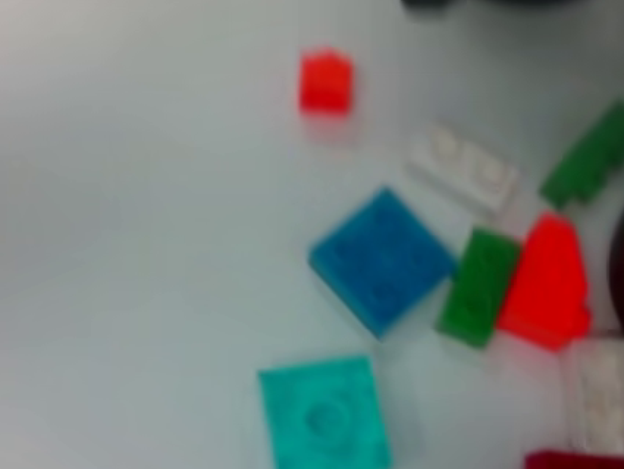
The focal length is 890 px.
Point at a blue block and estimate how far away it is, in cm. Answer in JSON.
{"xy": [382, 260], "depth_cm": 23.8}
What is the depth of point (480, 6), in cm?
27.5
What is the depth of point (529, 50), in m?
0.27
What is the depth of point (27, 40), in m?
0.27
